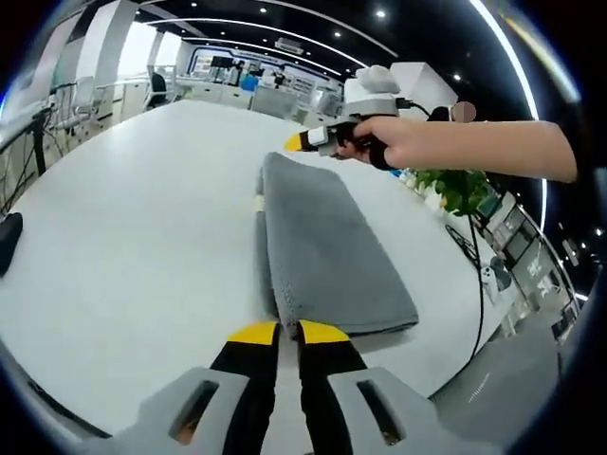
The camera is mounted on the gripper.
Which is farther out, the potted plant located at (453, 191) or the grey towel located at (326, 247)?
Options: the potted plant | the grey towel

the potted plant

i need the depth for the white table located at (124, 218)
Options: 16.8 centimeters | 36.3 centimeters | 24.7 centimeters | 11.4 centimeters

16.8 centimeters

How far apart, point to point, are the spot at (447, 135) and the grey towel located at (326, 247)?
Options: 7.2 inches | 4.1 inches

7.2 inches

